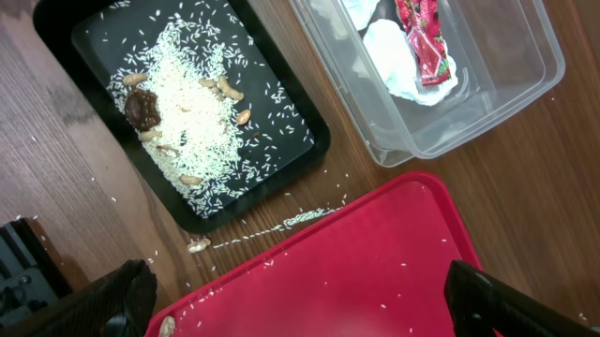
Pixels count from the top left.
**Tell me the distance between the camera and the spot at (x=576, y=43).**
around 0.422 m

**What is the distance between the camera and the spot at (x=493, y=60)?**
around 0.371 m

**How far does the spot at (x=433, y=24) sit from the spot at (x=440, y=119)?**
around 0.114 m

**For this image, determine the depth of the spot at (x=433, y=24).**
around 0.360 m

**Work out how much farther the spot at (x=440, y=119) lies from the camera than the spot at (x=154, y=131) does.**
around 0.055 m

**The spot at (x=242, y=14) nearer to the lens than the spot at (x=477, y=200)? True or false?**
true

